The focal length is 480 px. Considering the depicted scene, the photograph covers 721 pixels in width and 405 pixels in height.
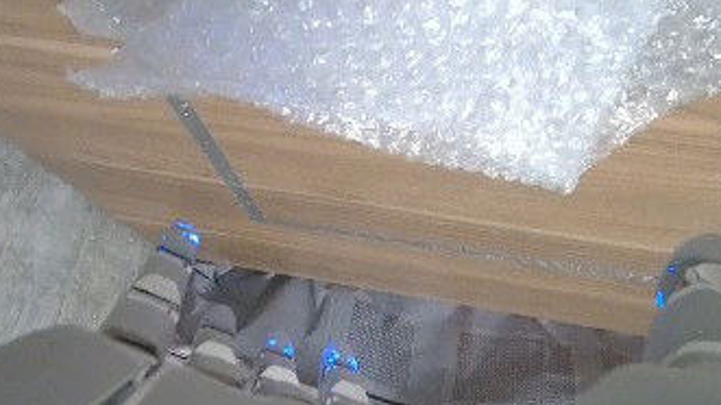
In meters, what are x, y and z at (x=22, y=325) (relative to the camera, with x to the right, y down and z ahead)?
(-0.365, 0.123, 0.497)

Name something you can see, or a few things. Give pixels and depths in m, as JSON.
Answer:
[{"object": "bubble wrap", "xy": [512, 7], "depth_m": 0.197}]

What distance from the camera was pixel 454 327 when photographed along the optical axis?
74.1 centimetres

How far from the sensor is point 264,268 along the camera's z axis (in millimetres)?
756

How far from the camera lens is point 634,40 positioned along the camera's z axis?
0.199 m

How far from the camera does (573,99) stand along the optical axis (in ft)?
0.731

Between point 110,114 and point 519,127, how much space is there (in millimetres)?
305

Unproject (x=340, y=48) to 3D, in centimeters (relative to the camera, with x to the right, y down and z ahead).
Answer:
(-0.9, -6.1, 22.6)

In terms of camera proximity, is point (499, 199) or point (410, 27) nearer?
point (410, 27)

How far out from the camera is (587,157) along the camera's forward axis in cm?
24.8

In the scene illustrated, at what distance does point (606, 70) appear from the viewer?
0.210m

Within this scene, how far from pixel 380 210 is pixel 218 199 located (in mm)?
175

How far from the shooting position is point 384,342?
735 millimetres

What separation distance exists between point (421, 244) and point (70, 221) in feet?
1.343

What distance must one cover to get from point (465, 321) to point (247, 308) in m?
0.347

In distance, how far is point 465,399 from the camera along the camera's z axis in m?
0.683

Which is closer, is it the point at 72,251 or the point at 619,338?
the point at 72,251
